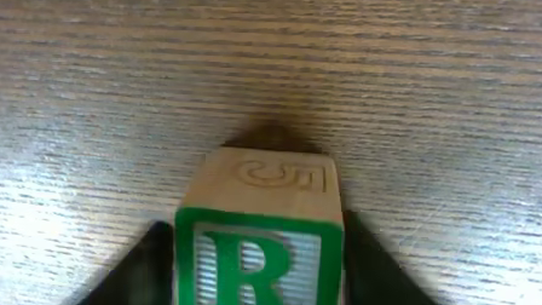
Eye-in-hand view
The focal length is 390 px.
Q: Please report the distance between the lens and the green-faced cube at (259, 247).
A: About 0.069 meters.
